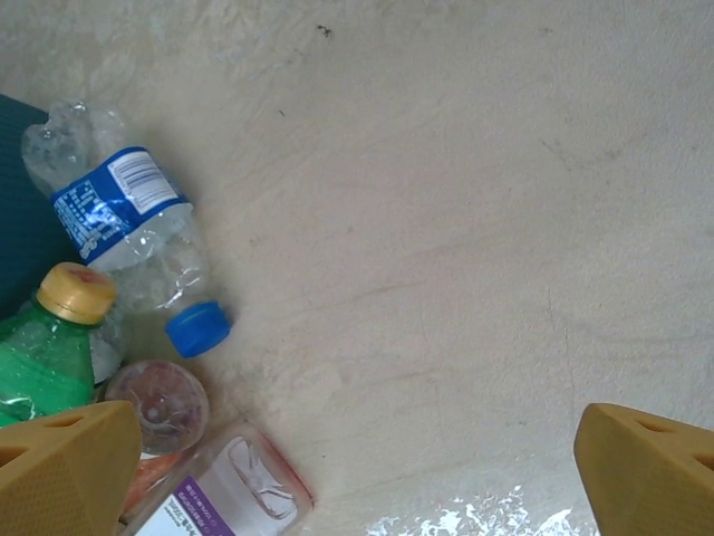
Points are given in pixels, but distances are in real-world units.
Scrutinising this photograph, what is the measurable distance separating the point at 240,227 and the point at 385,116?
0.10m

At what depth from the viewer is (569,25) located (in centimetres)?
18.9

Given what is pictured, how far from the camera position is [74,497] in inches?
2.94

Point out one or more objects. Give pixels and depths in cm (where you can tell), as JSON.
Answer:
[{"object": "purple-labelled bottle", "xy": [223, 497], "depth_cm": 21.3}, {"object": "clear bottle", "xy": [123, 223]}]

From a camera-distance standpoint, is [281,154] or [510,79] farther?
[281,154]

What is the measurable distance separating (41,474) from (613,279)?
0.20 meters

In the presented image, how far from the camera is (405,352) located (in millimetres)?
219

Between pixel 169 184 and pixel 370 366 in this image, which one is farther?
pixel 169 184

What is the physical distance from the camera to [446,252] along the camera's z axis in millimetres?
210

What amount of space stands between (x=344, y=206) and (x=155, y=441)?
0.489ft

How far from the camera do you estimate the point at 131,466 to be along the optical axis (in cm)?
9.2

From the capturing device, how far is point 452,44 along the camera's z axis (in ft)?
0.68

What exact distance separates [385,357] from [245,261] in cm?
9.7

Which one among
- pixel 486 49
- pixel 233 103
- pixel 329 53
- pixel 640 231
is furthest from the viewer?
pixel 233 103

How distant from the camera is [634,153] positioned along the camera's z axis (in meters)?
0.18

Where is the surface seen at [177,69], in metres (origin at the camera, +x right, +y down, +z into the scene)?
(-0.109, -0.121, 0.270)

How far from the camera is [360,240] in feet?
0.74

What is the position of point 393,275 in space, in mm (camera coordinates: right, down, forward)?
(19, 5, 220)
